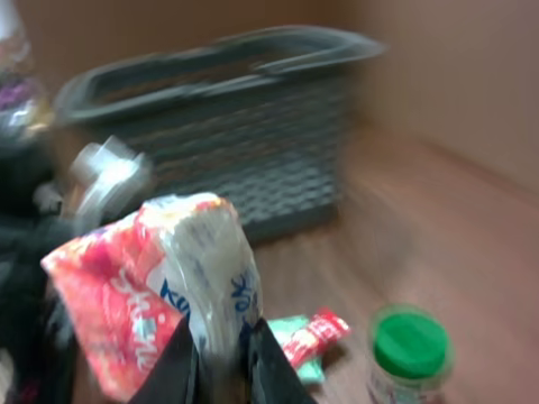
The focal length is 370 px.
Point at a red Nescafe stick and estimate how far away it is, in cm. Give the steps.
Pixel: (312, 338)
Endpoints: (305, 326), (323, 350)
Apparent size = √((323 − 305)² + (350 − 326)²) = 30 px
Actual size ≈ 3.1 cm
Depth = focal length × actual size / apparent size = 370 × 3.1 / 30 = 38.2 cm
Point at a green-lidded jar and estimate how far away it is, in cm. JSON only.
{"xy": [412, 351], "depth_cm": 31.7}
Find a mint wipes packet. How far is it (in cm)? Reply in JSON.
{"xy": [282, 326], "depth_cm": 42.7}
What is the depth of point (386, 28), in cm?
82.0
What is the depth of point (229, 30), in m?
0.847
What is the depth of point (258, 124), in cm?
48.7
